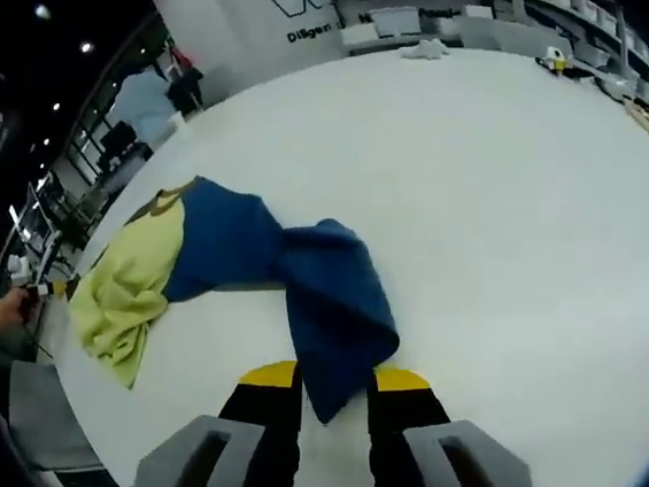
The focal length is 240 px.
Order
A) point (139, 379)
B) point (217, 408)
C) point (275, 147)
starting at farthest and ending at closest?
point (275, 147)
point (139, 379)
point (217, 408)

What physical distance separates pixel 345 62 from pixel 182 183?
0.662 meters

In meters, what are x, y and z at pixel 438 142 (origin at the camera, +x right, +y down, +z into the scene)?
(0.119, -0.108, 0.222)

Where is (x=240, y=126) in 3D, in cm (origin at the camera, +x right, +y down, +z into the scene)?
(-18.7, -26.0, 47.5)

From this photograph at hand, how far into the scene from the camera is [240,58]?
182.6 cm

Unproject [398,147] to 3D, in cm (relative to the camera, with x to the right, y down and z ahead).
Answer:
(7.7, -10.2, 23.6)

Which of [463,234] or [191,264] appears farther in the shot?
[191,264]

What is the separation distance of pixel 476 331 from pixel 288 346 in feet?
0.372

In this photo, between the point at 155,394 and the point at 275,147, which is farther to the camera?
the point at 275,147

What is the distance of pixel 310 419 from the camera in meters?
0.110

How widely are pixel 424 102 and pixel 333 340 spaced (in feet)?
1.121

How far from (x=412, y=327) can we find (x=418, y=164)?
0.153 metres

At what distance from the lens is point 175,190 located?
373mm

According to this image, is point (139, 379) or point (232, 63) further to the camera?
point (232, 63)

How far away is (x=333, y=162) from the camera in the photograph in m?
0.252

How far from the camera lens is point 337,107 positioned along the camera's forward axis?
362 mm

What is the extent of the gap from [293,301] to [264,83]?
1.013m

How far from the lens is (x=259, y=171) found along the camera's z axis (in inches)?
11.63

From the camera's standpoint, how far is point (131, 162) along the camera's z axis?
1710mm

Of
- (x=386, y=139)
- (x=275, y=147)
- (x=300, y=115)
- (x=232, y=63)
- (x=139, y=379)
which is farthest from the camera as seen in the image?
(x=232, y=63)

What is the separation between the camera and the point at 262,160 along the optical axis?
1.034ft

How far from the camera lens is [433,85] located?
33.4 centimetres

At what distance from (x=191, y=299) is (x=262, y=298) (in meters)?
0.082
